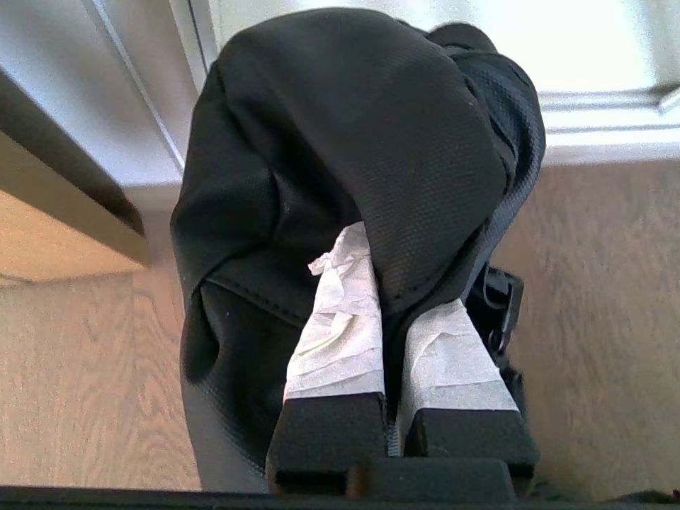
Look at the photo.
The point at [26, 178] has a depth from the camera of 335 mm.
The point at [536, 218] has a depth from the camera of 805 mm.
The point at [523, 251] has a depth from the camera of 791 mm.
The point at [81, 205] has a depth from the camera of 436 mm.
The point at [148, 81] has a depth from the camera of 424 mm.
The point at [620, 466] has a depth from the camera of 747 mm.
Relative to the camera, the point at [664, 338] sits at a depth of 797 mm.
